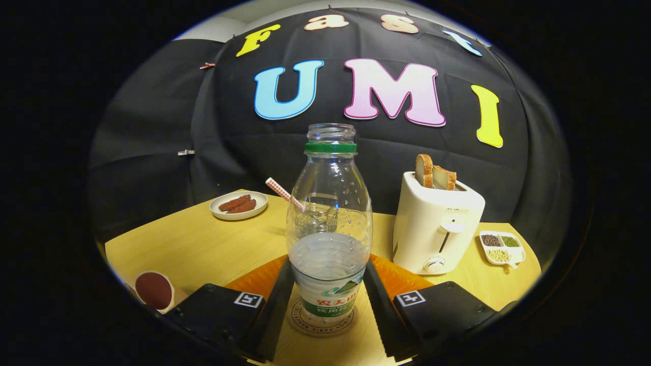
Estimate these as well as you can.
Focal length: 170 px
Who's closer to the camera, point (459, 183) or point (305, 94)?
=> Point (459, 183)
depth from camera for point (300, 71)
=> 47.9 cm
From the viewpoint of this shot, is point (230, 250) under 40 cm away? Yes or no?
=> Yes
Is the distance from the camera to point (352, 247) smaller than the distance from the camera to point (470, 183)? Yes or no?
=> Yes
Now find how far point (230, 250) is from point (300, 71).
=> 70.4 cm
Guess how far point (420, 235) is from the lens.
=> 20.0 cm
